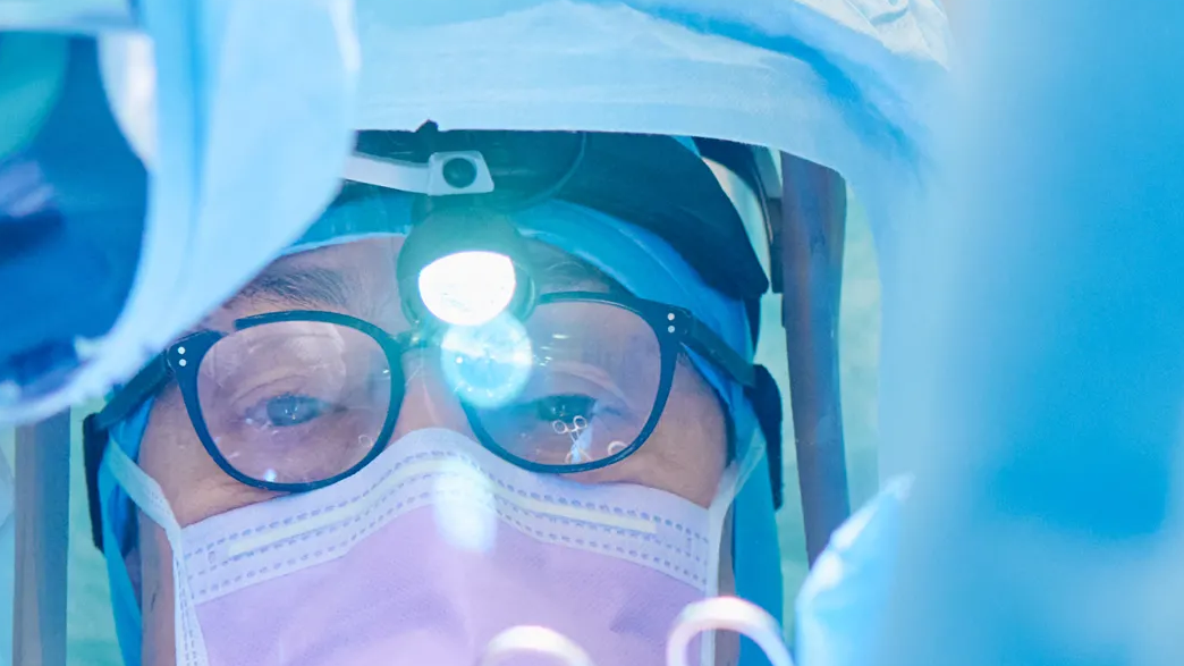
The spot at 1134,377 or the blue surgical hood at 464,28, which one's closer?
The spot at 1134,377 is in front.
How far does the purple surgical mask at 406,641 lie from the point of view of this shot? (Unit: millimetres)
542 millimetres.
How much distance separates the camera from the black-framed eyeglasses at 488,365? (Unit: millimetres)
Depth: 553 millimetres.
